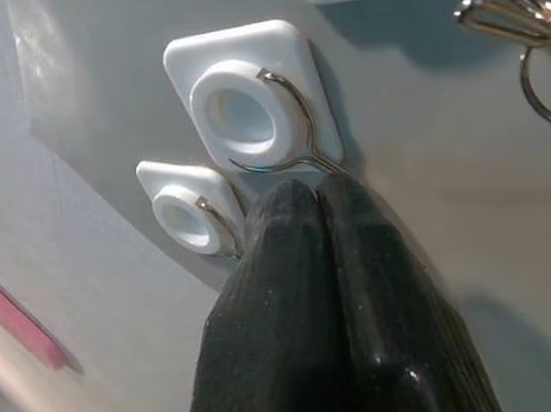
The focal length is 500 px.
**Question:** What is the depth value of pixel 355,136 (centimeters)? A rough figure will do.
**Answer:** 12

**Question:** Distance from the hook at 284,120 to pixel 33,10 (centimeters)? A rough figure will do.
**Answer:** 12

